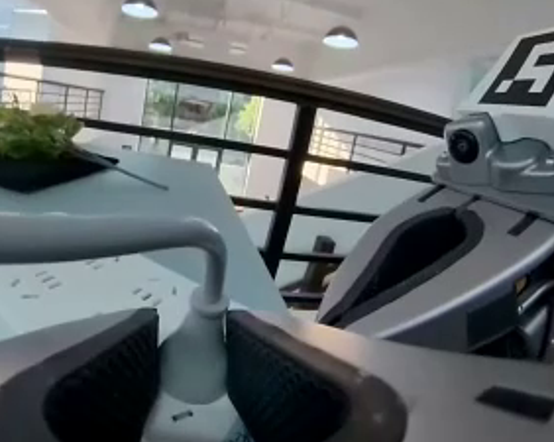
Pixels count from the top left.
(1) Is it the case that the spot at column 154, row 6 is closer to the camera than the plug at column 197, row 350?
Solution: no
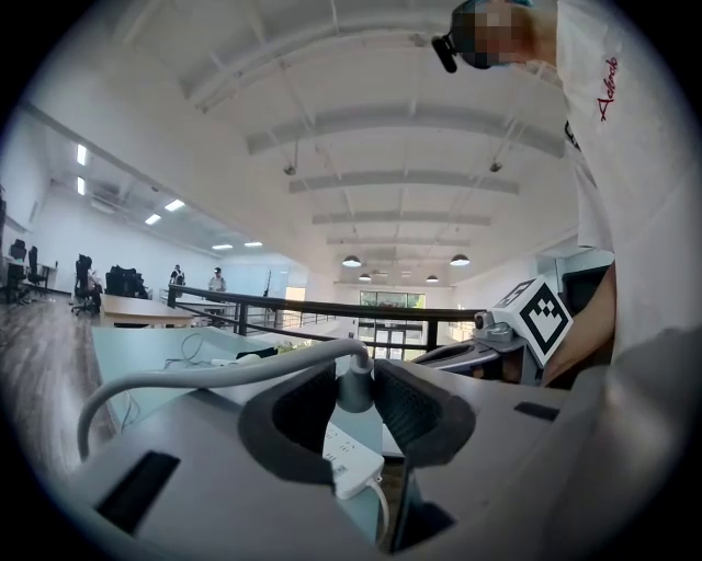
(2) Is it the case that the grey plug at column 353, row 392 is closer to the camera than the spot at column 428, row 268?
Solution: yes
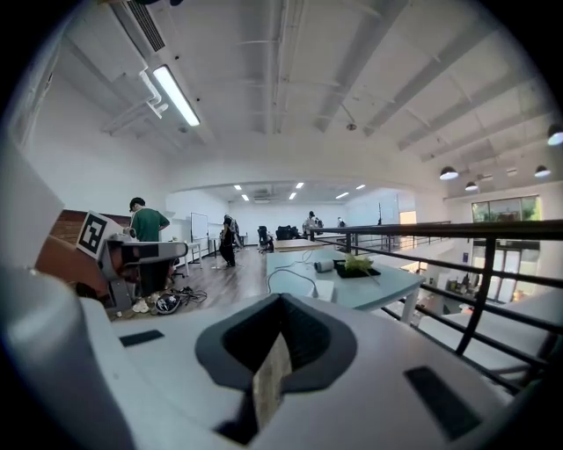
(3) Is it the case that the strip at column 325, row 290 is closer to the camera than the dryer at column 325, row 264?
Solution: yes
